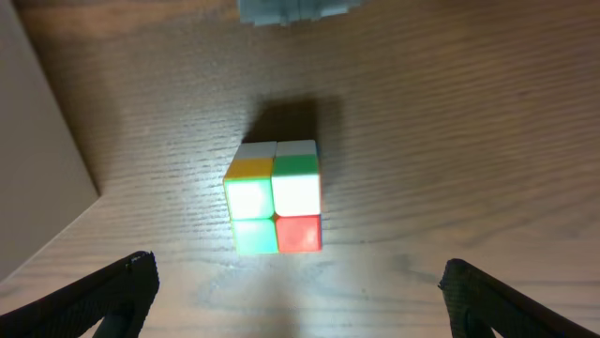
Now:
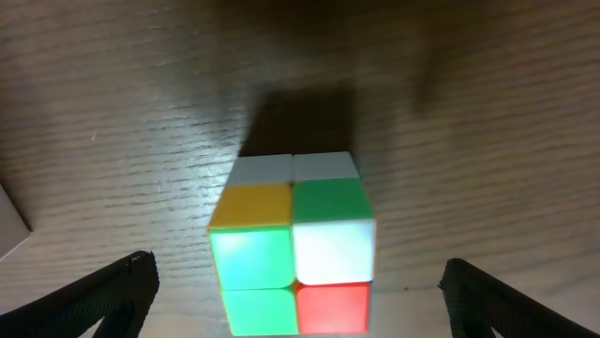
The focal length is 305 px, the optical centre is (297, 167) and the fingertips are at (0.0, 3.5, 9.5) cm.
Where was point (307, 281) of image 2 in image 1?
[281, 213]
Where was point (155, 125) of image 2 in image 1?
[187, 122]
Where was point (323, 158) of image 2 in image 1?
[297, 143]
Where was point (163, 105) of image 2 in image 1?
[193, 110]
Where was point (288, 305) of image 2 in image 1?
[271, 231]
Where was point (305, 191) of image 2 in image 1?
[281, 161]
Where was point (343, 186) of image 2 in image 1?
[305, 158]
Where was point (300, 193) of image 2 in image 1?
[278, 162]
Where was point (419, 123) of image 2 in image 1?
[360, 121]
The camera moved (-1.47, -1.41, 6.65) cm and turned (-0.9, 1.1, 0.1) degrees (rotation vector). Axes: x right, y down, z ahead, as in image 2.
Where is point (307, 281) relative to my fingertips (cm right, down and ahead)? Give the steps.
Match in image 1: (281, 213)
Lens distortion: small
Without the rotation = (281, 213) rotated by (0.9, -1.1, -0.1) degrees = (275, 208)
Parallax in y = 208 - 281 = -73 px
Pixels from centre = 208 - 167 = 41 px
Depth = (focal length * move down - pixels from centre * move ahead) / parallax = (305 * (-1.41) - 41 * 6.65) / (-73) = (-430.05 - 272.65) / (-73) = -702.7 / (-73) = 9.6 cm
Right of the camera = (x - centre x) * depth / focal length = (307 - 297) * 9.6 / 305 = 0.3 cm
Down from the camera = (y - centre y) * depth / focal length = (281 - 167) * 9.6 / 305 = 3.6 cm
From the fingertips = (right, down, depth) - fingertips = (0.3, 3.6, 9.6) - (0.0, 3.5, 9.5) = (0.3, 0.1, 0.1) cm
Between the fingers? yes
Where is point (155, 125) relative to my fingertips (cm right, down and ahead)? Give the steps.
Match in image 1: (187, 122)
Lens distortion: small
Without the rotation = (187, 122) rotated by (0.9, -1.1, -0.1) degrees = (180, 117)
Parallax in x = 180 - 155 = 25 px
Pixels from centre = 180 - 297 = -117 px
Depth = (focal length * move right - pixels from centre * move ahead) / parallax = (305 * (-1.47) - (-117) * 6.65) / 25 = (-448.35 - (-778.05)) / 25 = 329.7 / 25 = 13.2 cm
Right of the camera = (x - centre x) * depth / focal length = (155 - 297) * 13.2 / 305 = -6.1 cm
Down from the camera = (y - centre y) * depth / focal length = (125 - 167) * 13.2 / 305 = -1.8 cm
From the fingertips = (right, down, depth) - fingertips = (-6.1, -1.8, 13.2) - (0.0, 3.5, 9.5) = (-6.1, -5.3, 3.7) cm
Between the fingers? no
